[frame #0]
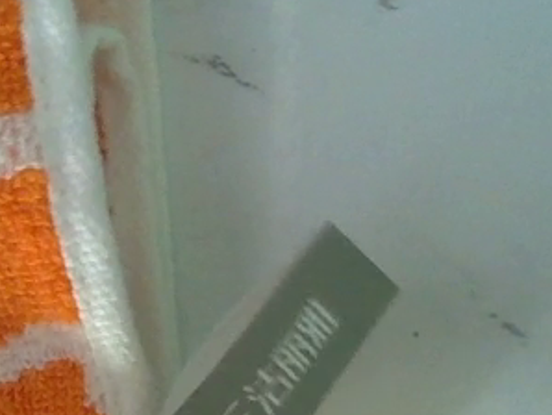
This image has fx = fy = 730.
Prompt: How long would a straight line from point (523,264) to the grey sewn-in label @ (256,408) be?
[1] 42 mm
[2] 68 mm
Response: [1] 42 mm

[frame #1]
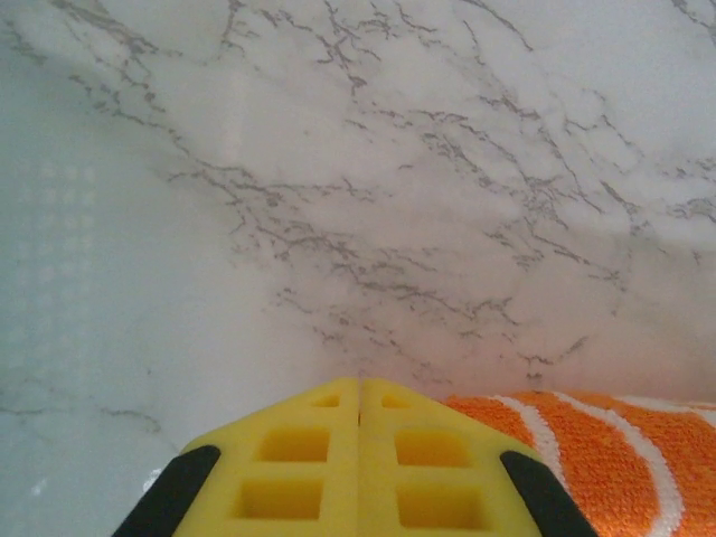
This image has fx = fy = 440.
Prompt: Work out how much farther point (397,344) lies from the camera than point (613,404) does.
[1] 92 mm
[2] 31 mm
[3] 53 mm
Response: [2] 31 mm

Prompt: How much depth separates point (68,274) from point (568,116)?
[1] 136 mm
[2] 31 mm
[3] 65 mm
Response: [2] 31 mm

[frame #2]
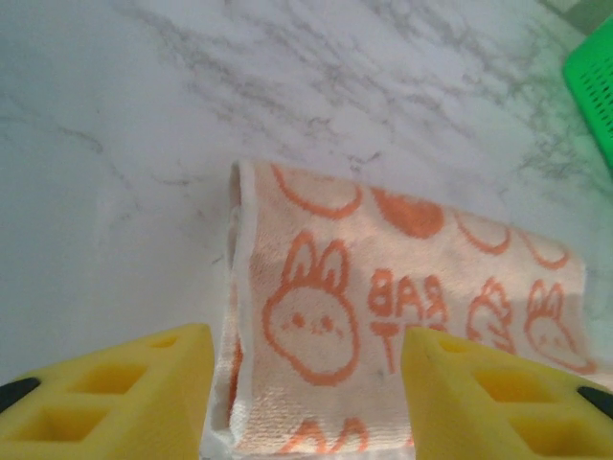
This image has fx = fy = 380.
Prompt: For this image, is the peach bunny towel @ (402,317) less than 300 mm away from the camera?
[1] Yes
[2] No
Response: [1] Yes

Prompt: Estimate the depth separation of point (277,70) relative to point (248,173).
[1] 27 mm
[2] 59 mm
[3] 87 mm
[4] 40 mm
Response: [2] 59 mm

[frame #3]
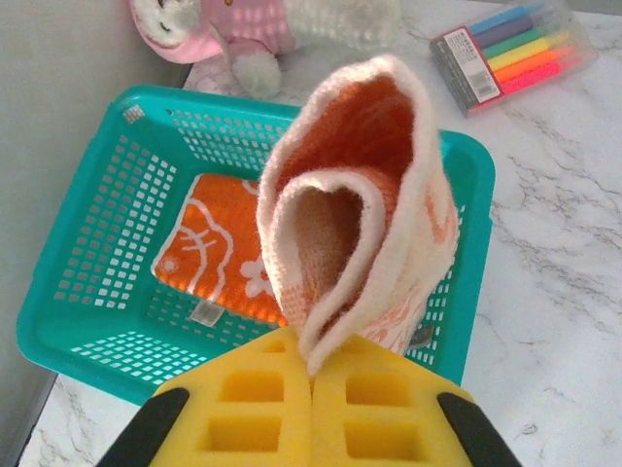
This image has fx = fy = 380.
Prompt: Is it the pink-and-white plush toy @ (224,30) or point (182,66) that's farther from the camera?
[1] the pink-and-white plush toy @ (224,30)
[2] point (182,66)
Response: [2] point (182,66)

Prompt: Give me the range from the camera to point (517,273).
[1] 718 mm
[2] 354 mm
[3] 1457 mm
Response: [2] 354 mm

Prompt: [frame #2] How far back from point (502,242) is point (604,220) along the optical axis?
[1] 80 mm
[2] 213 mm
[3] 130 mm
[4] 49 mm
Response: [3] 130 mm

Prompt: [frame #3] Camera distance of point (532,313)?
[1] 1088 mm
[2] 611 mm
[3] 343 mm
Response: [3] 343 mm

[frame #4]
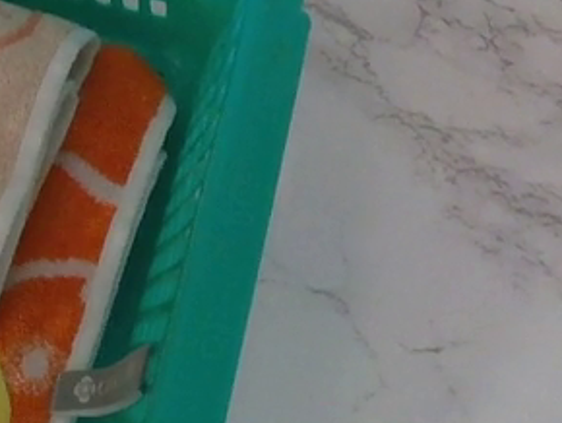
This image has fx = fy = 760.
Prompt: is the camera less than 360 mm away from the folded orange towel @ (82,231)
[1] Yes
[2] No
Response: [1] Yes

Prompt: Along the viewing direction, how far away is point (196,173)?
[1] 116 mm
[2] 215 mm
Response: [2] 215 mm

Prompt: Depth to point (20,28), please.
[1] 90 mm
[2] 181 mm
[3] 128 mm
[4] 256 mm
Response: [4] 256 mm

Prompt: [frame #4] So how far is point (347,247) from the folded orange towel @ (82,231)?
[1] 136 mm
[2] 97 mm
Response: [2] 97 mm

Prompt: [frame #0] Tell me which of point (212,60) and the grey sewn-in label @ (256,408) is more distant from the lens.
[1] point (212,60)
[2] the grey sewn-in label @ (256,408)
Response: [1] point (212,60)

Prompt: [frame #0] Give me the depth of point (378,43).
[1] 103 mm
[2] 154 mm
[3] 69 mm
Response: [1] 103 mm

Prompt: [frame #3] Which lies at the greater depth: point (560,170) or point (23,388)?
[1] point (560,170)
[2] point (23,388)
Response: [2] point (23,388)

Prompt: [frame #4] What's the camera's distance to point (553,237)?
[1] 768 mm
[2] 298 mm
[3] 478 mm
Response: [2] 298 mm

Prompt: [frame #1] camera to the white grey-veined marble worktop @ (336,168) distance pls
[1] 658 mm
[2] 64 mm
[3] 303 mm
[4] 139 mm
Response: [4] 139 mm

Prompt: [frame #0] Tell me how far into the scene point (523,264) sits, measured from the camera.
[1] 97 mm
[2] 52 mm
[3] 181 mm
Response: [1] 97 mm

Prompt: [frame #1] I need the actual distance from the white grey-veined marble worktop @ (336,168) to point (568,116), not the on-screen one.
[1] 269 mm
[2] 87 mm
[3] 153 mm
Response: [2] 87 mm

